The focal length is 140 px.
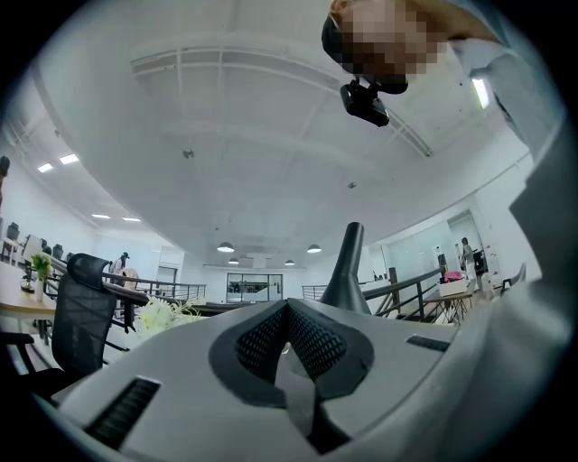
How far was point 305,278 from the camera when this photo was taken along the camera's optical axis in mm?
8124

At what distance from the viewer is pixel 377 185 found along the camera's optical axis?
339.1 cm

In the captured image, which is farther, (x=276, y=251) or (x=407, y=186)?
(x=276, y=251)

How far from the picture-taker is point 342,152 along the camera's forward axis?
8.387 ft

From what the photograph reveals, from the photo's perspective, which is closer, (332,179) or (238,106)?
(238,106)

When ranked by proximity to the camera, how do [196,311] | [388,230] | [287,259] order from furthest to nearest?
[287,259], [388,230], [196,311]

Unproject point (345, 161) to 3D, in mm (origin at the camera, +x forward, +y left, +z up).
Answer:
(2772, -1255, 1543)

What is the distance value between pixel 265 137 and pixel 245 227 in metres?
3.73

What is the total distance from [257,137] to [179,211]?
299.7 centimetres

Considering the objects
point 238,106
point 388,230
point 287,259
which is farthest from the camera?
point 287,259

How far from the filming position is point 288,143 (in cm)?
237.8

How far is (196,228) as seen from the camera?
4514 mm

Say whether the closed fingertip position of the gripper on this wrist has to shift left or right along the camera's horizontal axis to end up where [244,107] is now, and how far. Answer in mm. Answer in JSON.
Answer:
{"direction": "left", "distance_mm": 739}

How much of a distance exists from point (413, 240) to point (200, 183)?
706.0 centimetres

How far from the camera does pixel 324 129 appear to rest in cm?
210.4

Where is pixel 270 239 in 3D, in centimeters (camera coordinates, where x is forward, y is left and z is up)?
(646.1, 92.8, -45.9)

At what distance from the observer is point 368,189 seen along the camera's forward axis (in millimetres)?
3602

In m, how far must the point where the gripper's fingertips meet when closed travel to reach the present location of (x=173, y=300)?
0.88

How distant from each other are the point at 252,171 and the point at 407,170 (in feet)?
12.58

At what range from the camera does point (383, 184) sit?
333.1 centimetres

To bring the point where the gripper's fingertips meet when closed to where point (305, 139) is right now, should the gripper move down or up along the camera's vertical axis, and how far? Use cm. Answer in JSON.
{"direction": "up", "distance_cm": 178.1}

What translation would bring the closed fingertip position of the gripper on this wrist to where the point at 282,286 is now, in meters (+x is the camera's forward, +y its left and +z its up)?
(7.437, 0.451, -3.228)

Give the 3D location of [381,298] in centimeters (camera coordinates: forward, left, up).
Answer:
(271.3, -220.0, -164.4)

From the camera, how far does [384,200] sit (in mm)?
3307

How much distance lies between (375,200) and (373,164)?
3.924 feet

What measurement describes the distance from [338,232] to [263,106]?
4.71 meters
